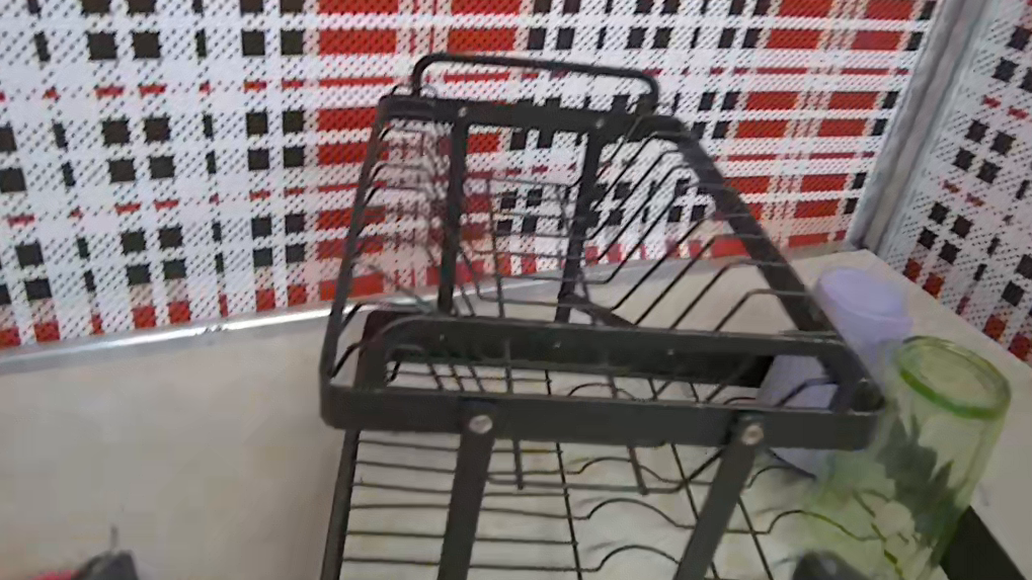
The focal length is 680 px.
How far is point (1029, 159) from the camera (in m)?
0.73
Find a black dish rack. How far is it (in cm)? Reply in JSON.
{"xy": [572, 521], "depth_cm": 47.0}
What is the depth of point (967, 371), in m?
0.41
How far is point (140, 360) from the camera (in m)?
0.57
